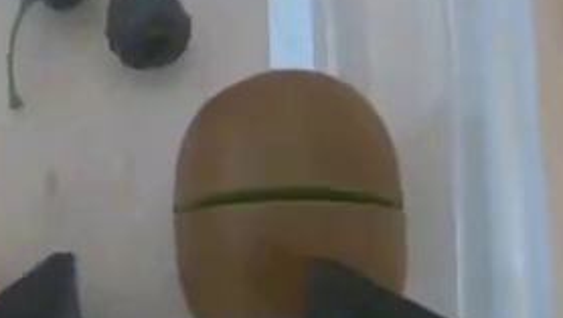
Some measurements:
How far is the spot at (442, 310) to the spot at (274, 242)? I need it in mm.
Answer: Roughly 67 millimetres.
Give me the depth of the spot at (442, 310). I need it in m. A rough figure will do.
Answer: I'd estimate 0.18 metres.
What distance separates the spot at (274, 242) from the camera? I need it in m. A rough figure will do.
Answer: Close to 0.13 metres.
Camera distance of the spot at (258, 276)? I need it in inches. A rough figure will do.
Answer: That's 5 inches.
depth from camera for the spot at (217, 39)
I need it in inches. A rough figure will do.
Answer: Somewhere near 8 inches.
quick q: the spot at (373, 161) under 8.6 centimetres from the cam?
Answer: Nope
